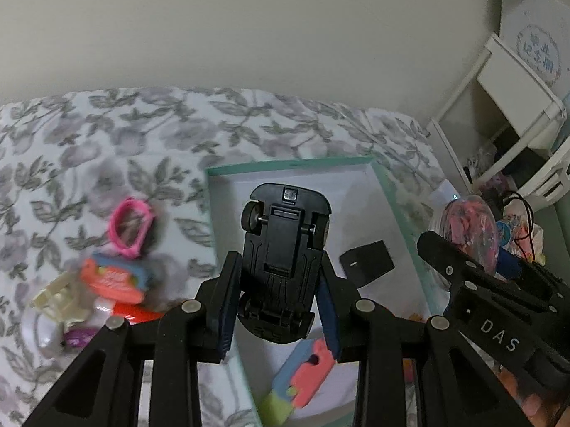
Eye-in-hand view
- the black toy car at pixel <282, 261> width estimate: 0.033 m.
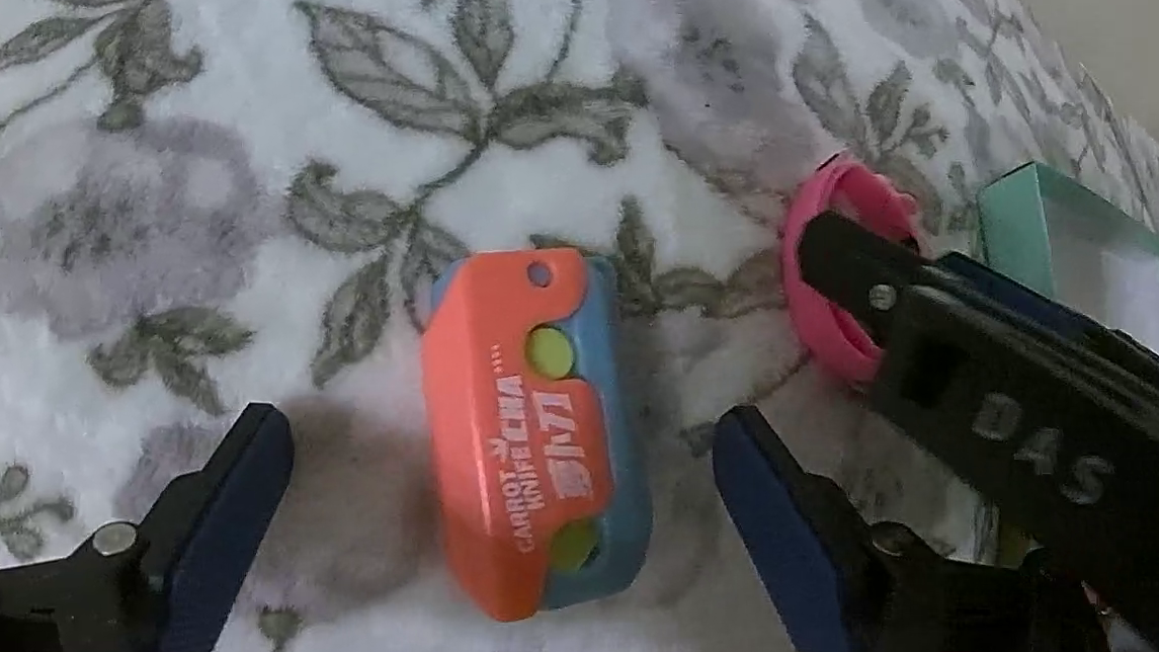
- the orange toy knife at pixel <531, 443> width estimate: 0.037 m.
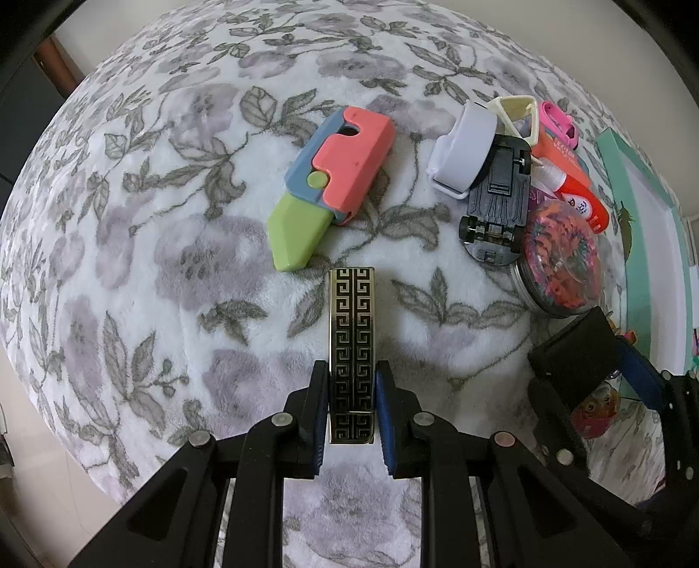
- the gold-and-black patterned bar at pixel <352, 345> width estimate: 0.020 m.
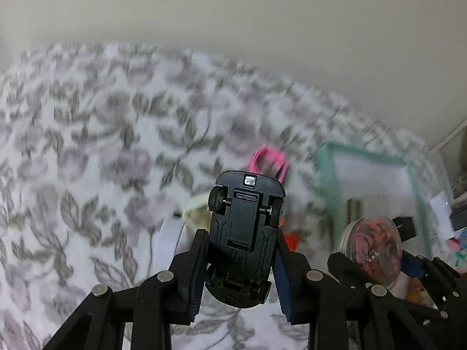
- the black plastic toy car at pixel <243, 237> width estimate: 0.033 m.
